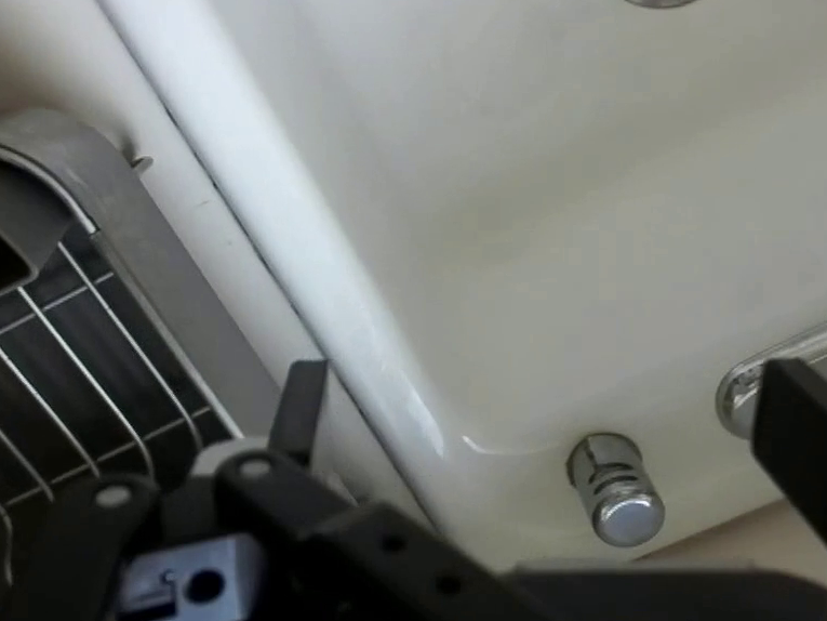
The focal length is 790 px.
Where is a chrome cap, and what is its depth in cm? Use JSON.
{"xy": [617, 490], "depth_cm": 43.1}
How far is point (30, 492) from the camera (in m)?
0.428
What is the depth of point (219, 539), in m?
0.111
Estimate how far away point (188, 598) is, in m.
0.113
